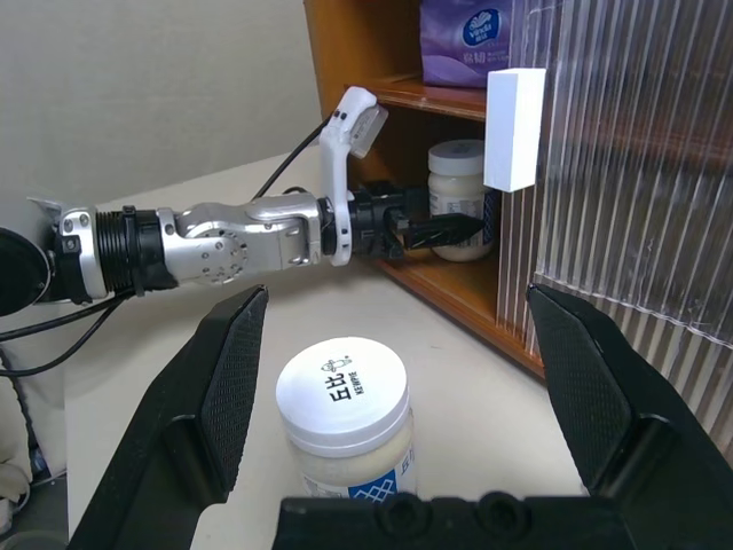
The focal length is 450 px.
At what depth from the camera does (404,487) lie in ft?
0.626

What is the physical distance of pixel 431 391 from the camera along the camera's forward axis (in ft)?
0.951

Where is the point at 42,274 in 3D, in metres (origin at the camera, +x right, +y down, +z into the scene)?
(-0.183, 0.001, 0.258)

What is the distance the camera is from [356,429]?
0.529 feet

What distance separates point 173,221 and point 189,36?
0.840m

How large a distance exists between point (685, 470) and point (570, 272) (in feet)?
0.595

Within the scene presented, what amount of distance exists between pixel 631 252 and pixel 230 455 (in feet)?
0.627

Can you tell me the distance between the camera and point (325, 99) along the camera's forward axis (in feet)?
1.201

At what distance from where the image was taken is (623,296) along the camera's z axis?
0.209m

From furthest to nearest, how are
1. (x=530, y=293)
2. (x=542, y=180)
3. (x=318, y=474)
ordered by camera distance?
(x=542, y=180) > (x=318, y=474) > (x=530, y=293)

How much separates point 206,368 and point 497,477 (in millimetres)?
207

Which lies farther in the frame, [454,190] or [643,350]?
[454,190]

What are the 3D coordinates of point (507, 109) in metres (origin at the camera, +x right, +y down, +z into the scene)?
(0.068, -0.075, 0.204)

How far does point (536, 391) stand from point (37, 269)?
30.6cm

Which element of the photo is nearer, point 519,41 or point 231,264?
point 519,41

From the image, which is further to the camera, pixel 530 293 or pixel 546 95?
pixel 546 95

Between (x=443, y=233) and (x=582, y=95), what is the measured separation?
16.5cm

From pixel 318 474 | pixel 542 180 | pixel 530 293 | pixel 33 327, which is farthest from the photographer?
pixel 33 327

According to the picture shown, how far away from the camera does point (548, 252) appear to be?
238 mm

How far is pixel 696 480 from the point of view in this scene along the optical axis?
6.1 centimetres

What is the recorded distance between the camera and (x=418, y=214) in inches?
14.31

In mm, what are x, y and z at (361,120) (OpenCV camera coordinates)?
(1, -108, 319)

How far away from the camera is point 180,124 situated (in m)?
1.023
